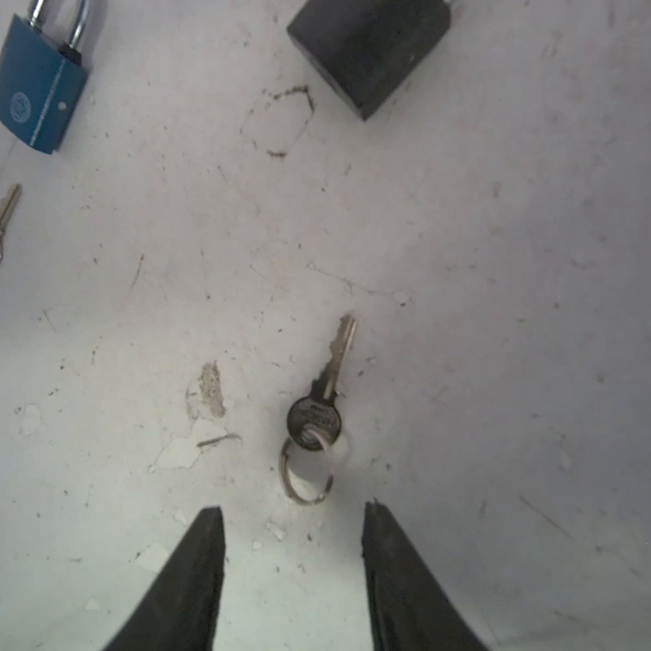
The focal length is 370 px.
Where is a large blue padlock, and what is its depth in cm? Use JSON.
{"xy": [37, 82], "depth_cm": 13.6}
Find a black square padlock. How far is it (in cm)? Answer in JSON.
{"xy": [363, 42], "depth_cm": 9.0}
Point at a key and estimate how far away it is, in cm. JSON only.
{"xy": [312, 412], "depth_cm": 11.1}
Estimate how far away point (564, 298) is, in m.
0.086
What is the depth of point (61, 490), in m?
0.162
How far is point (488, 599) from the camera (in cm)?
9.6
